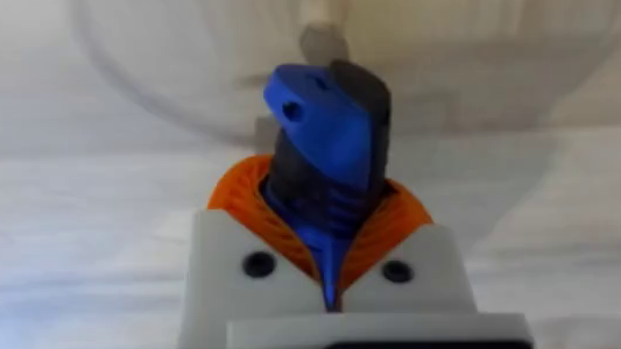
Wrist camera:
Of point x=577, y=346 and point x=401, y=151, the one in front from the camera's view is point x=401, y=151.
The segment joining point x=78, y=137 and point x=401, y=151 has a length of 15.5 centimeters.
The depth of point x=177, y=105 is 19.5 centimeters.
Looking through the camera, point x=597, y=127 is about 20.2 centimeters away.
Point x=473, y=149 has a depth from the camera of 20.9 centimeters.
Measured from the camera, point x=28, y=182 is 22.1 centimeters away.
